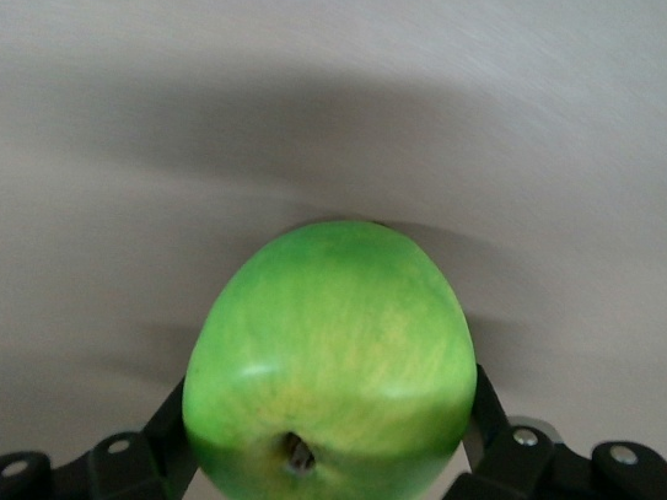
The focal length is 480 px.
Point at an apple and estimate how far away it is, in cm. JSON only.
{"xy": [331, 380], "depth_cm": 10.0}
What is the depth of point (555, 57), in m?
0.14
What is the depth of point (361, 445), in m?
0.10
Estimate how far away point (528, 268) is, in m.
0.16
